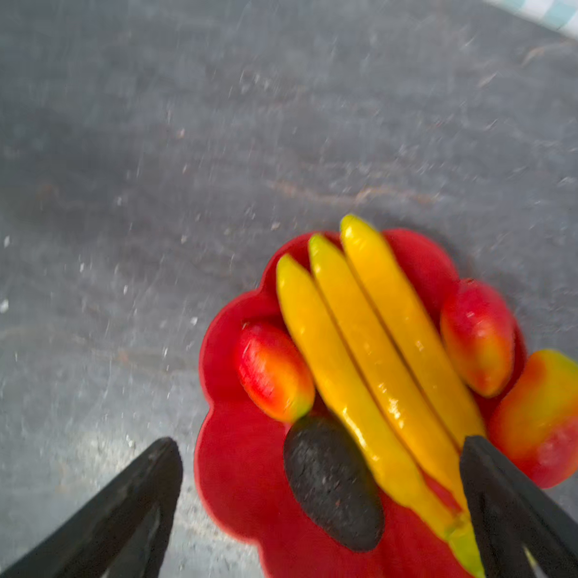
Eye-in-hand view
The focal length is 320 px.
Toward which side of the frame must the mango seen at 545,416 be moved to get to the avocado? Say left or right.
Left
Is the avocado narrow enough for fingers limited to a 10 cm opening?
Yep
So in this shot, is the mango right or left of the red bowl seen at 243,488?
Right
